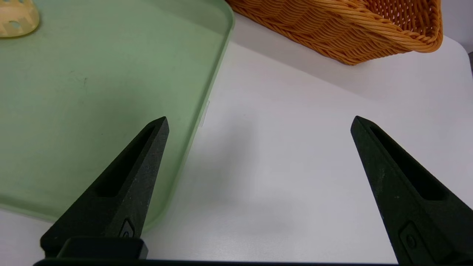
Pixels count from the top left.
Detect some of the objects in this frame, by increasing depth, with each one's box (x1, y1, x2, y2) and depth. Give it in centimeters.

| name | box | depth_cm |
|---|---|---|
| green tray | [0, 0, 234, 228] | 21.0 |
| brown wicker basket | [227, 0, 443, 65] | 25.8 |

